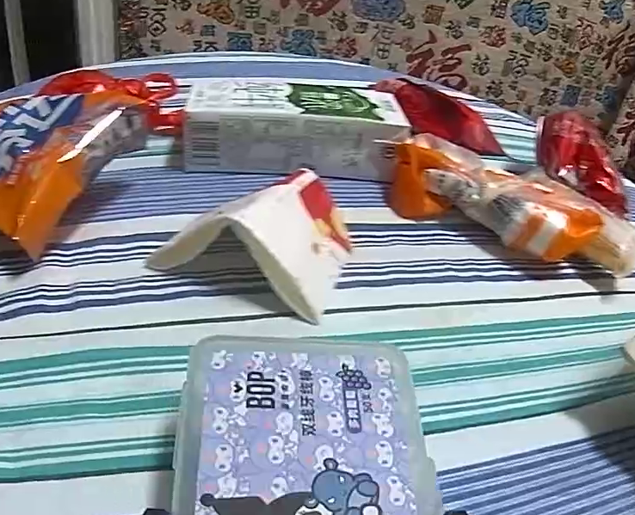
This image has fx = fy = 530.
The z-distance from the camera to the surface at [576, 502] is 5.8 inches.
The surface at [168, 473] sits 5.5 inches from the camera.
As the crow flies, the surface at [618, 301] to the surface at [58, 298] is 10.4 inches.
Relative to the camera, the surface at [89, 199] sits at a depth of 9.7 inches.
Out of the surface at [58, 298] and the surface at [618, 301], closest to the camera is the surface at [58, 298].
The surface at [102, 282] sits 7.9 inches from the camera.
